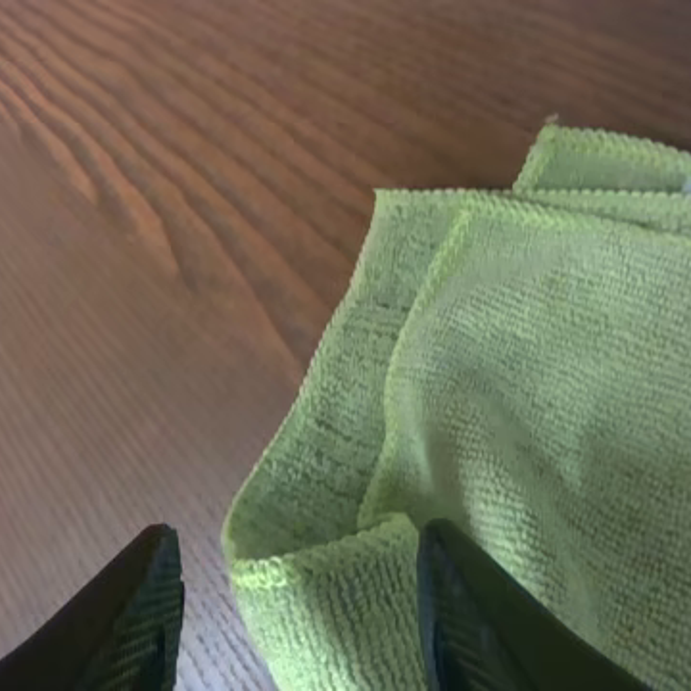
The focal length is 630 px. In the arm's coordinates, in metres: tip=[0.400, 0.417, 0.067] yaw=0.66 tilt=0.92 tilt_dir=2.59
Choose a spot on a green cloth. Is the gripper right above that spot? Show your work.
Green cloth: pixel (607, 384)
Where the gripper would land: (355, 581)
Offset right in the picture ≈ 0.052 m
Offset up in the picture ≈ 0.043 m
Picture right, in the arm's axes = (cos(yaw), sin(yaw)) = (cos(0.66), sin(0.66)) = (0.790, 0.613)
Picture up, in the arm's axes = (-sin(yaw), cos(yaw)) = (-0.613, 0.790)
Move = offset right · picture right + offset up · picture up = 0.052 · (0.790, 0.613) + 0.043 · (-0.613, 0.790) = (0.015, 0.066) m
Goal = tip + move = (0.400, 0.417) + (0.015, 0.066) = (0.415, 0.483) m
Length of the move = √(0.015² + 0.066²) = 0.068 m
Lined up (within 0.02 m)? 0.068 ≥ 0.02, so no
